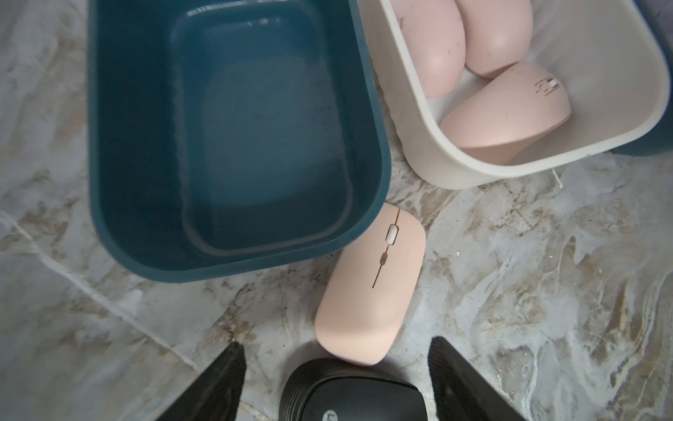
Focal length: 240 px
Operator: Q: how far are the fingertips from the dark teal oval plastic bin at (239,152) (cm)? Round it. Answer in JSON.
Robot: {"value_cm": 16}
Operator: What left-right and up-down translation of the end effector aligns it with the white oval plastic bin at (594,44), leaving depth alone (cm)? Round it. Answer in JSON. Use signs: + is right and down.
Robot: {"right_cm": 19, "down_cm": -12}
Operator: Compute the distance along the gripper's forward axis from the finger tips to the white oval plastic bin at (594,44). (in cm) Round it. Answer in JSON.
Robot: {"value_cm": 14}
